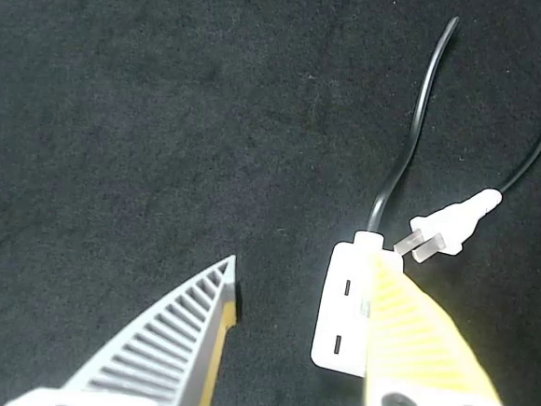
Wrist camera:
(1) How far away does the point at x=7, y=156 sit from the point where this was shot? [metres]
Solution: That's 0.206m.
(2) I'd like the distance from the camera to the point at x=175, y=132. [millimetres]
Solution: I'd estimate 209mm.
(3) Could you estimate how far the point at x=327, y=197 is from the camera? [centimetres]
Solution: 19.5cm.
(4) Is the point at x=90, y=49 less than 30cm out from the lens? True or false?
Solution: true
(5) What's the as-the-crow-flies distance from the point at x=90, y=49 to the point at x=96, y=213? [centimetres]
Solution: My estimate is 9.3cm.
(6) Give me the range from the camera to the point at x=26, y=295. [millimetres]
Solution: It's 183mm away.
